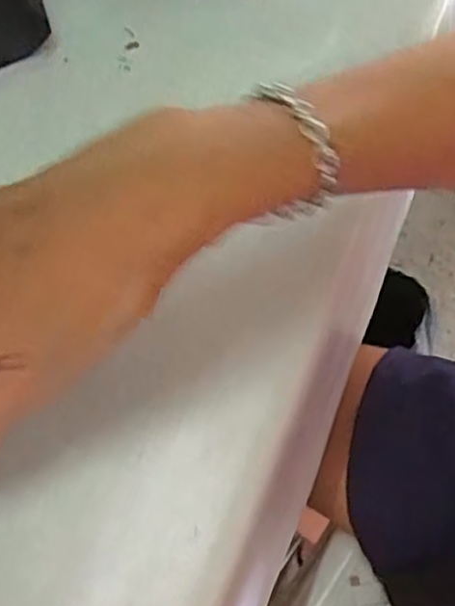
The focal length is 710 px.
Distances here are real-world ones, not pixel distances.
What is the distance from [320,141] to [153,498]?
0.15 metres

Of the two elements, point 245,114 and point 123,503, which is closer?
point 245,114

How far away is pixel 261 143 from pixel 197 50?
17.9 cm

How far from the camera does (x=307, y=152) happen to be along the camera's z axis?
223 millimetres

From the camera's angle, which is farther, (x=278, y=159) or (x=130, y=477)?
(x=130, y=477)

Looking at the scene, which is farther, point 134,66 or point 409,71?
point 134,66

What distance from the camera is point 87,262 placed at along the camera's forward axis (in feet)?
0.70

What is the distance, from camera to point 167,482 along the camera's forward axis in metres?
0.27

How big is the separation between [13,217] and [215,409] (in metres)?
0.11

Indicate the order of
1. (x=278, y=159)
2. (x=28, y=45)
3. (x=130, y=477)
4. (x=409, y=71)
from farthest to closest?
1. (x=28, y=45)
2. (x=130, y=477)
3. (x=409, y=71)
4. (x=278, y=159)

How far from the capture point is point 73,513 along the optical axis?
0.27m

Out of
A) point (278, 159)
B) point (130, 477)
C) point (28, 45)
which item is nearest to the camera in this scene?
point (278, 159)

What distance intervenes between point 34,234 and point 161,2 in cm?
22.3

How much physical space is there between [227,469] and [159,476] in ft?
0.09

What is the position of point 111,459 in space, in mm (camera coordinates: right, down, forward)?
(-45, 61, 277)

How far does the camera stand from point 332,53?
14.96 inches

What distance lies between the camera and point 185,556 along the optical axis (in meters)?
0.26

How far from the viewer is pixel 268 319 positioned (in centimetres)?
30.3

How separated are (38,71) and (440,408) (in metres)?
0.31

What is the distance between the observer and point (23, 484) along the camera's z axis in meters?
0.28

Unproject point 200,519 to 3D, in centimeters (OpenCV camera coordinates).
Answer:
(-1.0, 8.2, 26.7)

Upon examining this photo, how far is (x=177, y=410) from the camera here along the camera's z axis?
285mm

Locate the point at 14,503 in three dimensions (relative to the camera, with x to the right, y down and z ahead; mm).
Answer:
(-81, 76, 271)
